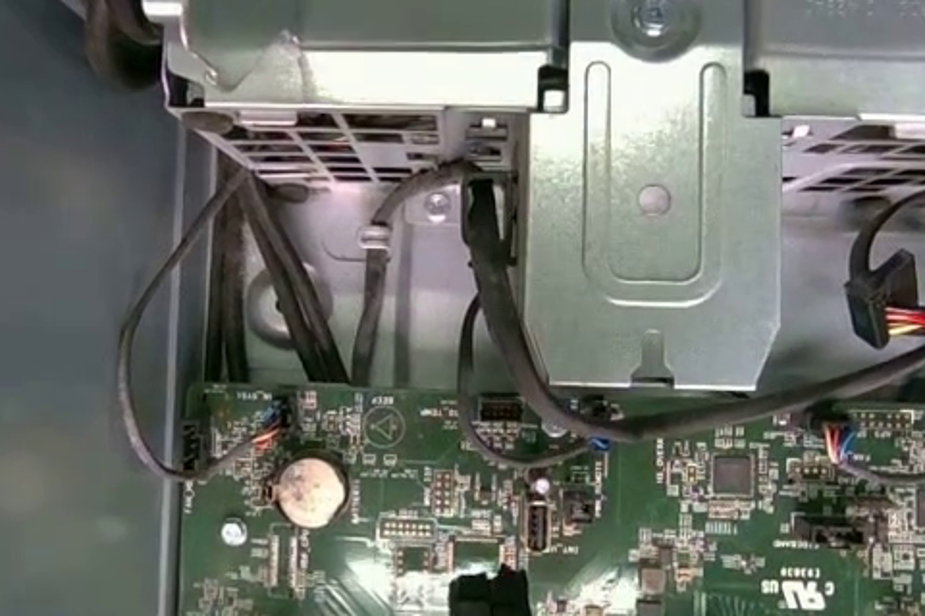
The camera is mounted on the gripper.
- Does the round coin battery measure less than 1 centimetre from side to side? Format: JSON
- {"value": false}
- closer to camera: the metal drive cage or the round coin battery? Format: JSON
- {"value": "metal drive cage"}
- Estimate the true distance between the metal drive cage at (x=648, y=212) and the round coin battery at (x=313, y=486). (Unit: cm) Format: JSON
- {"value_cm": 12.8}
